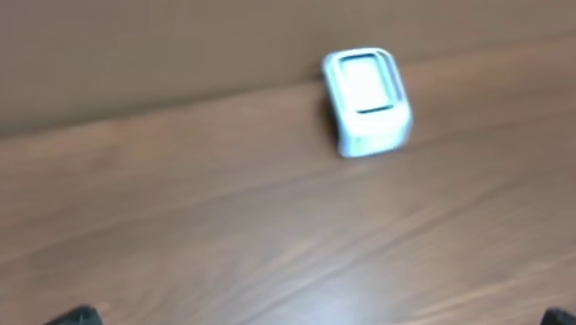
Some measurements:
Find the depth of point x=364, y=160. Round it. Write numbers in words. fifty-seven centimetres
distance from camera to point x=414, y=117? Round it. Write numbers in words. sixty-two centimetres
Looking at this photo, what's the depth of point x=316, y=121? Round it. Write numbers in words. sixty centimetres
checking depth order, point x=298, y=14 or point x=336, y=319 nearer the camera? point x=336, y=319
